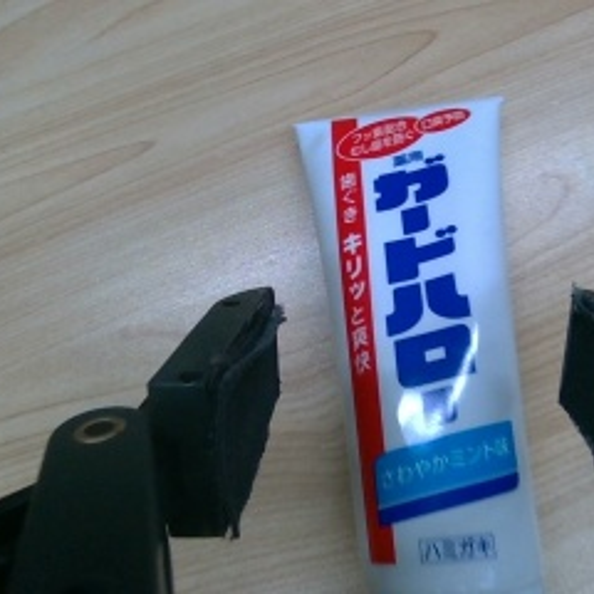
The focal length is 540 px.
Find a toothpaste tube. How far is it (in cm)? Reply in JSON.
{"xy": [402, 167], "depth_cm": 14.3}
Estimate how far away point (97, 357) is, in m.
0.157
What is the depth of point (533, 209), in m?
0.160
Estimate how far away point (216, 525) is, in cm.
7.4
